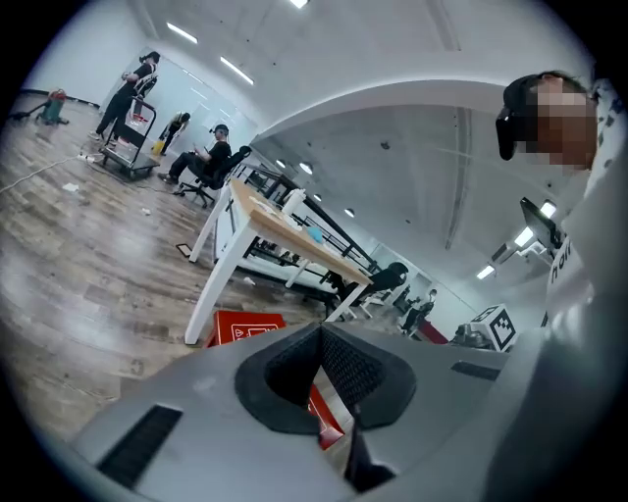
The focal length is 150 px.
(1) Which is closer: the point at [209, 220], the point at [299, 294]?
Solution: the point at [209, 220]
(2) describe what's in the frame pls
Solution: A tilted fisheye view past a grey gripper into a bright wood-floored room, with a white-legged table, a red box, a platform cart and several people standing or sitting around.
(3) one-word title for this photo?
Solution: Workshop
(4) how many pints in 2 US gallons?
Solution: 16 US pints
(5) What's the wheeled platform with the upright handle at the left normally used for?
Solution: It's a cart for moving heavy or bulky items around by pushing.
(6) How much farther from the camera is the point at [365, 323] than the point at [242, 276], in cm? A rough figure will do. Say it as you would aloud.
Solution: one hundred twenty centimetres
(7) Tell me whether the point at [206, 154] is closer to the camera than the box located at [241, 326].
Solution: no
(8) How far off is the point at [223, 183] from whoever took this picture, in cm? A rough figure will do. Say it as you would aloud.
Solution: two hundred three centimetres
